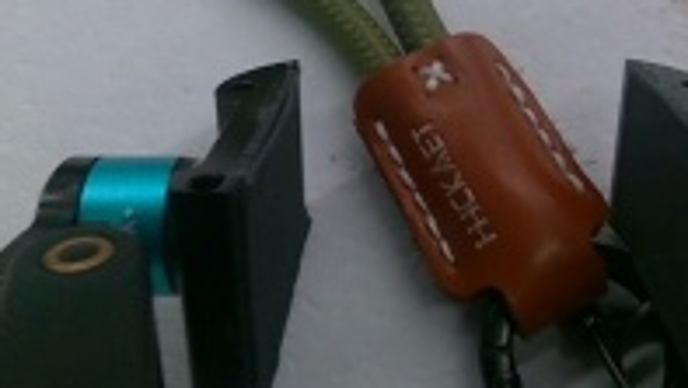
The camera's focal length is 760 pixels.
- the point at (172, 61) vs the keychain at (476, 169) closest: The keychain at (476, 169).
- the point at (134, 89) depth from viewpoint: 11.7 cm.
- the point at (392, 200) z-depth: 10.9 cm.
- the point at (668, 260) observed depth: 8.0 cm.
- camera depth of the point at (141, 183): 8.0 cm.
- the point at (546, 68) camera distance: 11.5 cm.
